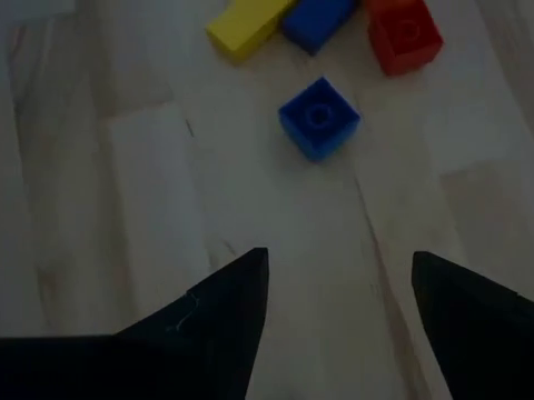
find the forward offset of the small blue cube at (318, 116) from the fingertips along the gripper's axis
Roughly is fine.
11 cm
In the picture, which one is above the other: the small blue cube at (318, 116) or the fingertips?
the small blue cube at (318, 116)
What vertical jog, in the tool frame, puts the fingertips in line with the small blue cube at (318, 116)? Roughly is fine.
up by 3 cm
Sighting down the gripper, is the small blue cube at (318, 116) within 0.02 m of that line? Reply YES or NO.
NO
